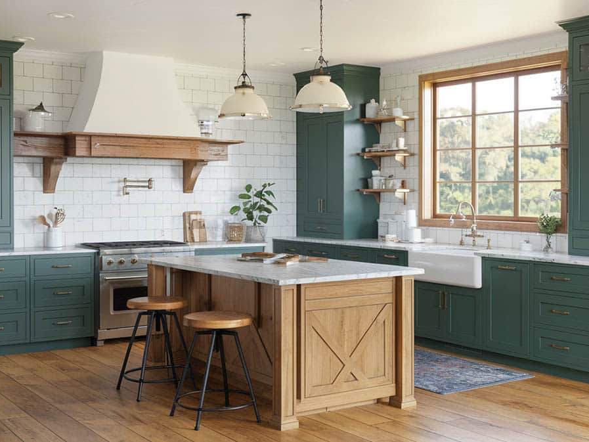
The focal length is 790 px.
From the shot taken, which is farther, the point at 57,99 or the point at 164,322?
the point at 57,99

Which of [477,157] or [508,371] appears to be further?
[477,157]

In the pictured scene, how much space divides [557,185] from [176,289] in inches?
130

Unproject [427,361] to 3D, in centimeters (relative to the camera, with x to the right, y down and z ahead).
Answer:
(108, 114, 638)

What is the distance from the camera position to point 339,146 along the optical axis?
26.7 feet

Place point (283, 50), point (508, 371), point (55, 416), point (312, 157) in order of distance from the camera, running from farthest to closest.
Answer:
point (312, 157) > point (283, 50) > point (508, 371) > point (55, 416)

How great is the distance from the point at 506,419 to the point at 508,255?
1.73 meters

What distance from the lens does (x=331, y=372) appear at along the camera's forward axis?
479 centimetres

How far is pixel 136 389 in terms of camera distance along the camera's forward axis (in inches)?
219

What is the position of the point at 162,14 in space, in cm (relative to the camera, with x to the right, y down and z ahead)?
(-97, -151, 580)

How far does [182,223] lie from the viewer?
26.9ft

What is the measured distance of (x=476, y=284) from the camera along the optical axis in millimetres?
6390

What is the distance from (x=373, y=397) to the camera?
496 centimetres

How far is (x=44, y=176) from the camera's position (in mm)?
7409

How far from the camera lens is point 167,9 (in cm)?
565

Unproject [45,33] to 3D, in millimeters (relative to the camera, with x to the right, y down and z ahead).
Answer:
(-2039, -1534, 6523)

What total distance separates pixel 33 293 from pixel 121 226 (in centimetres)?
124

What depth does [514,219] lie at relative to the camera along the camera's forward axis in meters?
7.00

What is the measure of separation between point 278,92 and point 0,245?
338cm

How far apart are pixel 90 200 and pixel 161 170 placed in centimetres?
79

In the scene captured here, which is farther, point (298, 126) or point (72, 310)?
point (298, 126)

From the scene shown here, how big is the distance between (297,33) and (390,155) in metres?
2.04

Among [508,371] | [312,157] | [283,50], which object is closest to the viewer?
[508,371]
